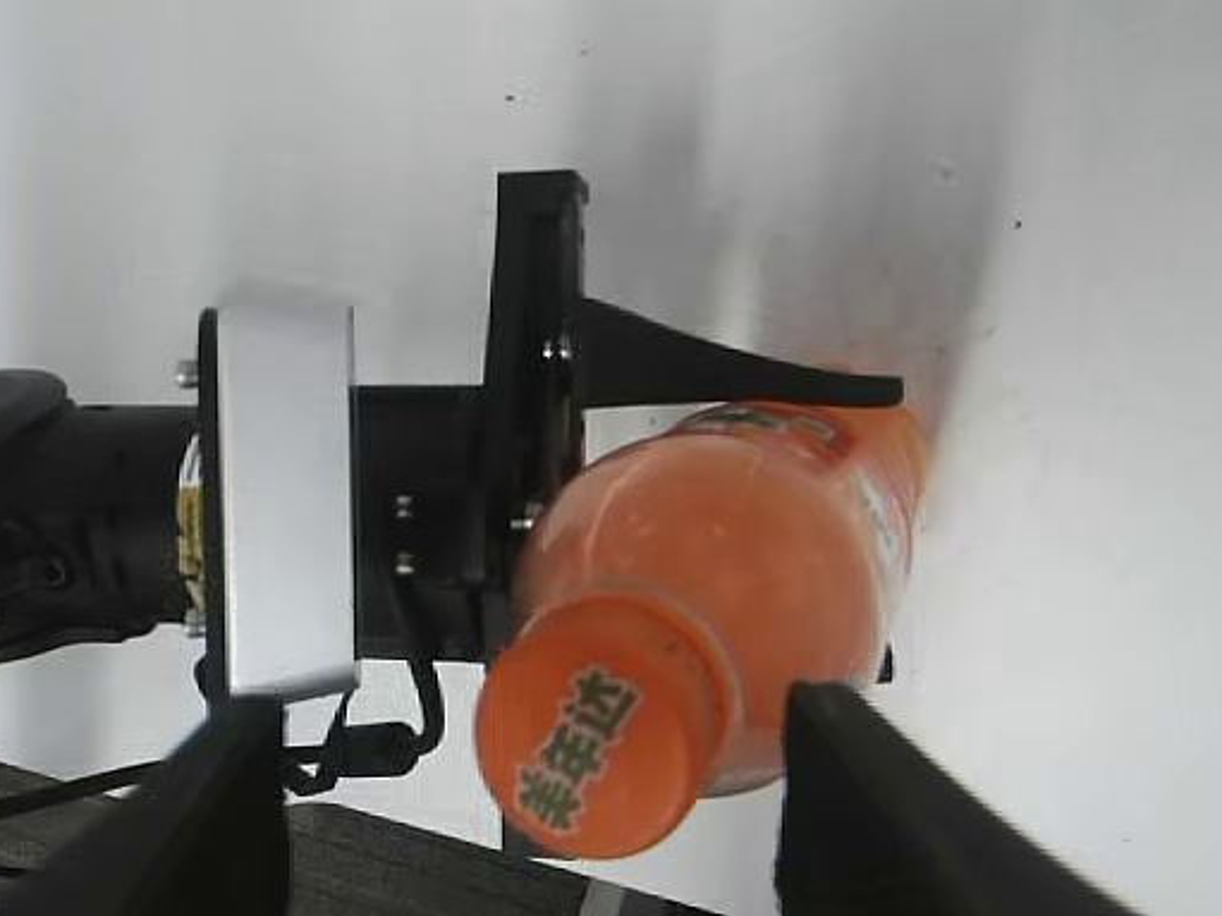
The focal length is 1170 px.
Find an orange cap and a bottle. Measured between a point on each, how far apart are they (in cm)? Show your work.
Orange cap: at (608, 704), depth ≈ 13.8 cm
Bottle: at (716, 568), depth ≈ 16.7 cm
Offset in the image plane ≈ 2.3 cm
Depth offset = 16.7 − 13.8 = 2.9 cm
Distance = √(offset in the image plane² + depth offset²) = √(2.3² + 2.9²) = 3.7 cm
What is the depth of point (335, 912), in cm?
150.7
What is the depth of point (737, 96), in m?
0.353
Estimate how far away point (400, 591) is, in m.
0.249
